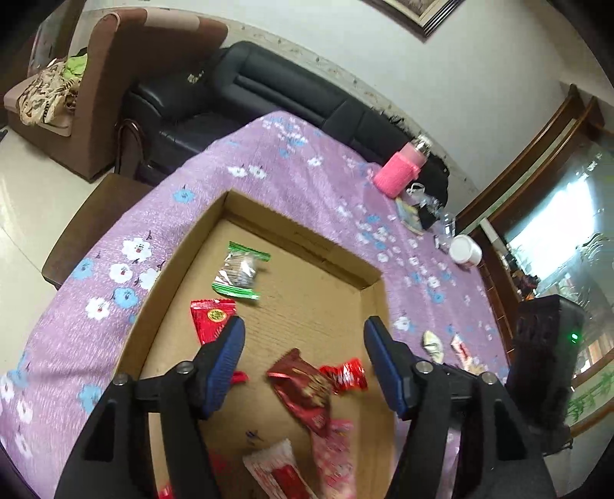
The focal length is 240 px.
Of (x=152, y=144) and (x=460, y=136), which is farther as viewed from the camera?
(x=460, y=136)

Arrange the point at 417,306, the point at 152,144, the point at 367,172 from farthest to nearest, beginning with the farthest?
the point at 152,144 → the point at 367,172 → the point at 417,306

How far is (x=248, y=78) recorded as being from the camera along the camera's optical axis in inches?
42.18

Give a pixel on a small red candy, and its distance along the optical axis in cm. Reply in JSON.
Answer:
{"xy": [345, 374], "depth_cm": 17.9}

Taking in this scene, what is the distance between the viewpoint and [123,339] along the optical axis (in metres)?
0.118

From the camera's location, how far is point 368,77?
1195mm

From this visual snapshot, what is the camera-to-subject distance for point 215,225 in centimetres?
22.5

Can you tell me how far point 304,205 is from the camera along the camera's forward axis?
328mm

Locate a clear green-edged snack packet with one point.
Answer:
(240, 275)

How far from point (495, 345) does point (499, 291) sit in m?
0.732

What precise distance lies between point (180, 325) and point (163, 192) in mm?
144

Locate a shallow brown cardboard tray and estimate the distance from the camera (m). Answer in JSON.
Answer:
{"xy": [215, 245], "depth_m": 0.214}

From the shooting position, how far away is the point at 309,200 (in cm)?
34.3

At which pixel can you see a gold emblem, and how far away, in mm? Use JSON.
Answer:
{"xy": [211, 316], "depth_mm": 158}

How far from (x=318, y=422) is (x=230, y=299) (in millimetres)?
114

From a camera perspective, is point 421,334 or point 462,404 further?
point 421,334

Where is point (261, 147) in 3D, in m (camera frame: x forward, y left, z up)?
(0.360, 0.073, 0.185)

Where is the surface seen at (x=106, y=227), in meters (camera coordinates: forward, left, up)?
(0.392, 0.451, 0.070)

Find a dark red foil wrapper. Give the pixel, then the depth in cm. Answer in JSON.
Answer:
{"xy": [302, 388], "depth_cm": 14.5}

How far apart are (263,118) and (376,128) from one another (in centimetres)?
108.7

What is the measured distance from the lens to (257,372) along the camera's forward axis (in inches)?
6.57

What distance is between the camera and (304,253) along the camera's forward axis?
26.4cm
